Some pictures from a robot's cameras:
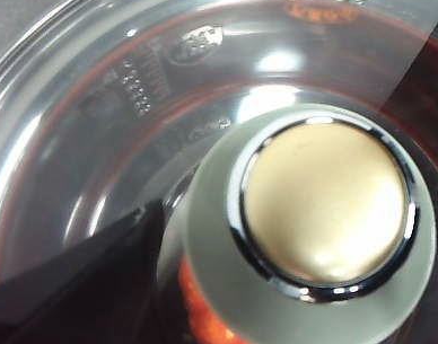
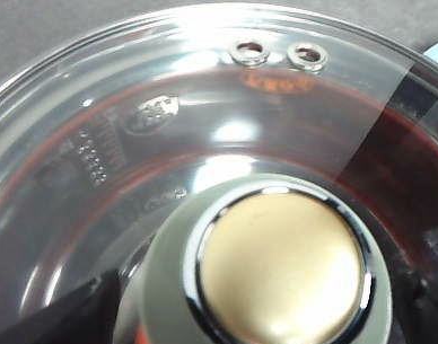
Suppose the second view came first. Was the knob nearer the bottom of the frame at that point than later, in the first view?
yes

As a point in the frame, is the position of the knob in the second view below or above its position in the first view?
below

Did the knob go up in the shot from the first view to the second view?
no

